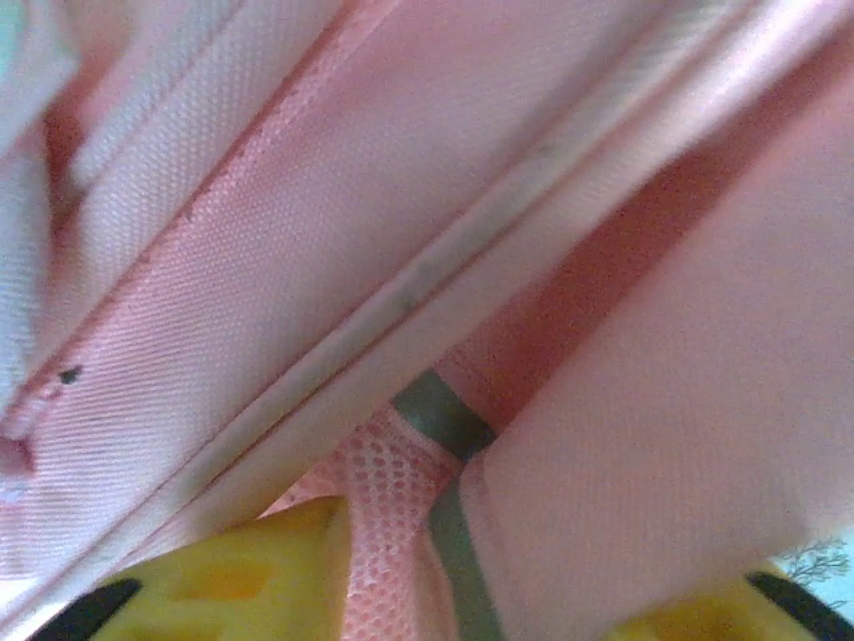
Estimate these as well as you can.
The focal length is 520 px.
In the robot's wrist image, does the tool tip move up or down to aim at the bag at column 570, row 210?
Up in the wrist-cam view.
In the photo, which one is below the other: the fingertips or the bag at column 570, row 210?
In the photo, the fingertips are below the bag at column 570, row 210.
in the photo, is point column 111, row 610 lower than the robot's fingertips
Yes.
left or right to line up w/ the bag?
My answer: right.
